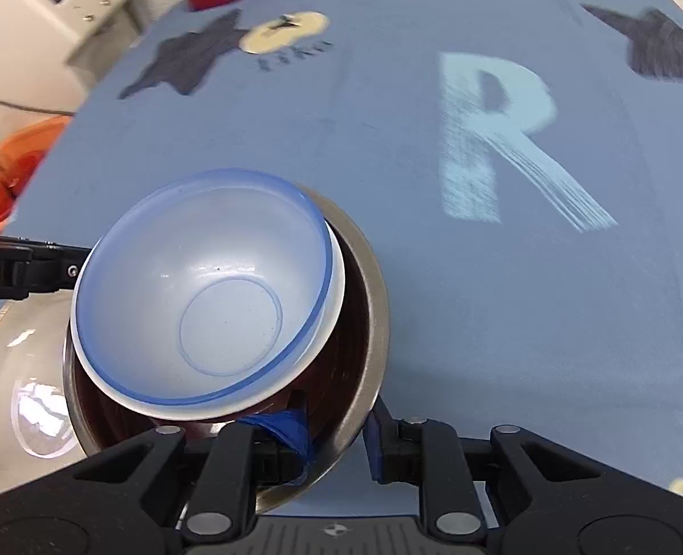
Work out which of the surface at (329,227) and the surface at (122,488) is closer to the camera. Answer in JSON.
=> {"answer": "surface at (122,488)"}
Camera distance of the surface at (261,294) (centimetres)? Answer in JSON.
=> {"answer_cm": 15.7}
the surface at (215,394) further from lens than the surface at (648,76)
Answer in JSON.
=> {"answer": false}
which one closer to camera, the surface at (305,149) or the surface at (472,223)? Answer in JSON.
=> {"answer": "surface at (472,223)"}
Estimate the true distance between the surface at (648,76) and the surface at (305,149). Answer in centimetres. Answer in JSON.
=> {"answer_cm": 34.8}
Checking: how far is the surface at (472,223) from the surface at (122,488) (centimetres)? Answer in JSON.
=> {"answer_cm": 24.7}
